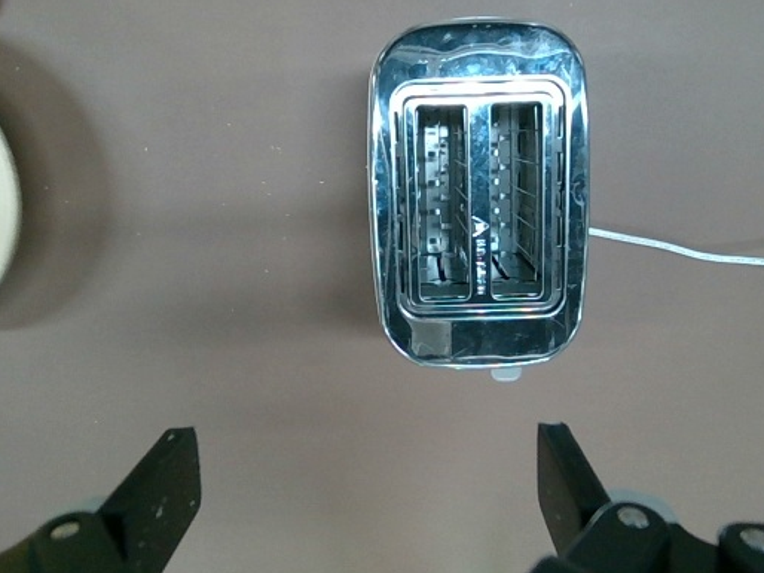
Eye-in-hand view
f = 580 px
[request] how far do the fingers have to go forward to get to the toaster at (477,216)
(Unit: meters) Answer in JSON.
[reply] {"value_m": 0.245}
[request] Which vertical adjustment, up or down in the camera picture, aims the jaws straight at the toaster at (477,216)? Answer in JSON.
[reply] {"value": "up"}
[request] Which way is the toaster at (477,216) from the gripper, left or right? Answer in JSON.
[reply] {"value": "right"}
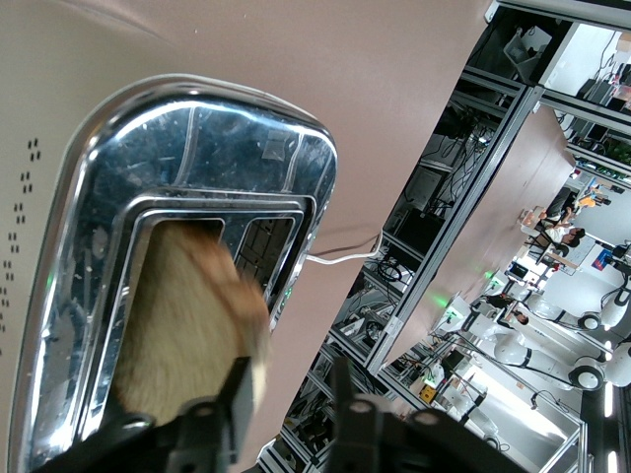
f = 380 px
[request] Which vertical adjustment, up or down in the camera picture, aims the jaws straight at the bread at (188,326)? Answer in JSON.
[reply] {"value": "up"}
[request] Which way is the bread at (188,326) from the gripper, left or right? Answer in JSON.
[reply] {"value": "left"}
